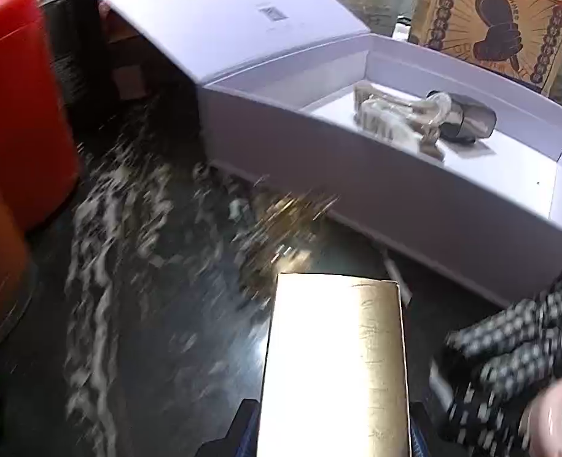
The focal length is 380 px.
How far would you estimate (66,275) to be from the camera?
185 mm

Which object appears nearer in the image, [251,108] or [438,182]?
[438,182]

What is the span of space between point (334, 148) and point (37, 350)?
0.177 metres

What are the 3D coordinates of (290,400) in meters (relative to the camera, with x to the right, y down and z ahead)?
(0.002, 0.044, 0.090)

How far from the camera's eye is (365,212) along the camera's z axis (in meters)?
0.196

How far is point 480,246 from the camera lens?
159 millimetres

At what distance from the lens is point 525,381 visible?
119mm

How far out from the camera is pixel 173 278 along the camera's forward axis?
18.1 cm

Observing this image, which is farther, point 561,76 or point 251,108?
point 561,76

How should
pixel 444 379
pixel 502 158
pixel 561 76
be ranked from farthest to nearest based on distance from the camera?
pixel 561 76, pixel 502 158, pixel 444 379

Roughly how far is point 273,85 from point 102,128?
6.41 inches

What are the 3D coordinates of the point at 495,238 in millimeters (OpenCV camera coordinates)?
(96, 1, 151)

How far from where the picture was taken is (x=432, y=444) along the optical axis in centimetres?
7.8

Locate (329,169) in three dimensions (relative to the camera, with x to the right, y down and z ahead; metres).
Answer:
(0.024, -0.031, 0.194)

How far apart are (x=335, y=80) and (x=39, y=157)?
0.252m

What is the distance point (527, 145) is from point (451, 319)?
0.239 meters

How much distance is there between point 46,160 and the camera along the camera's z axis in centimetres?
20.4

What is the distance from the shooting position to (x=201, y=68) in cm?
22.2

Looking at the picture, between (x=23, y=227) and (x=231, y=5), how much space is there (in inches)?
8.63

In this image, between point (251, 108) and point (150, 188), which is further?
point (150, 188)

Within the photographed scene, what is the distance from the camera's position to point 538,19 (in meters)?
0.270

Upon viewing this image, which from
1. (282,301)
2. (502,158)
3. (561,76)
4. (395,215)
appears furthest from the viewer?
(561,76)

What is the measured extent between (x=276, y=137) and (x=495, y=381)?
0.531 feet
